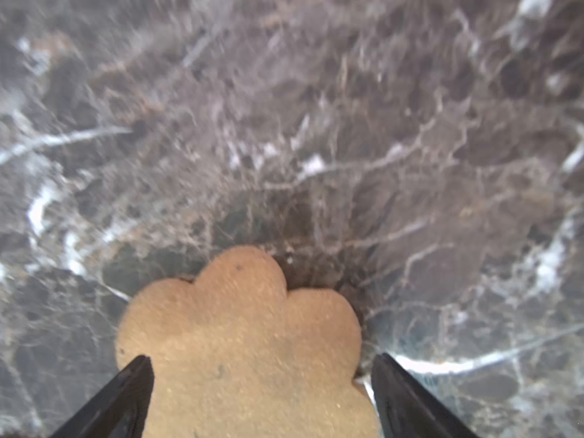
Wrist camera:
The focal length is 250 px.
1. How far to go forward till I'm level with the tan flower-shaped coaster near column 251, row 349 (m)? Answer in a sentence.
Along the gripper's pointing direction, the tan flower-shaped coaster near column 251, row 349 lies ahead of the fingertips by 0.012 m.
